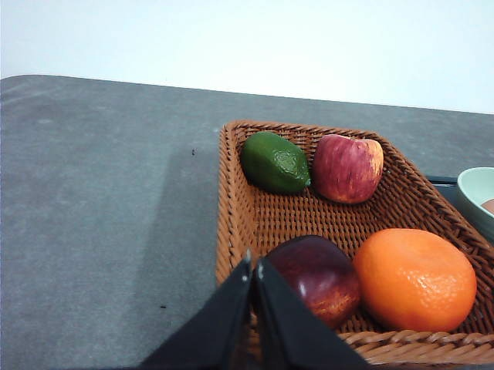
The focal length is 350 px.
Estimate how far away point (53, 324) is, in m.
0.231
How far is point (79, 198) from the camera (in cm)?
35.1
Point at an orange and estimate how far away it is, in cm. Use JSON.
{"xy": [415, 279], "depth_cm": 21.3}
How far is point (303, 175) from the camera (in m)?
0.356
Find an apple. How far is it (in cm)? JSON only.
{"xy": [346, 166], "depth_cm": 33.8}
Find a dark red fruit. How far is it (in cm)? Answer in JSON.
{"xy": [317, 277], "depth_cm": 20.2}
